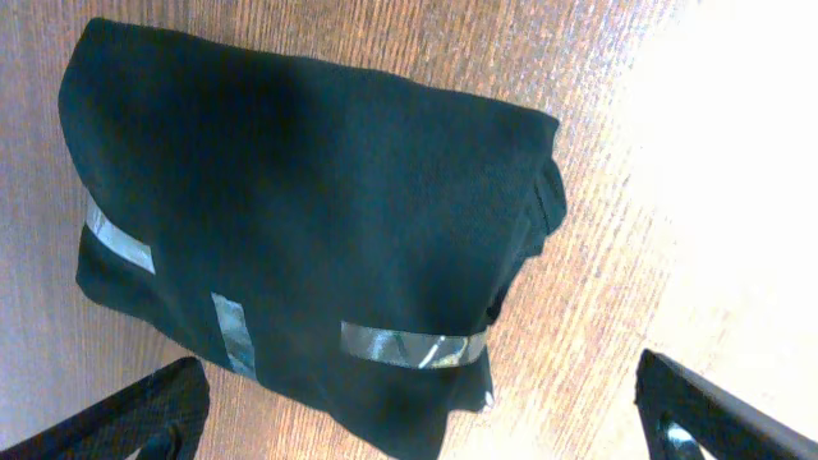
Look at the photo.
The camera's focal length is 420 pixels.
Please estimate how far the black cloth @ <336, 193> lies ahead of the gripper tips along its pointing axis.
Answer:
1.9 in
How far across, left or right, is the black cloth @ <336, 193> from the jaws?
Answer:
0.8 in to the left
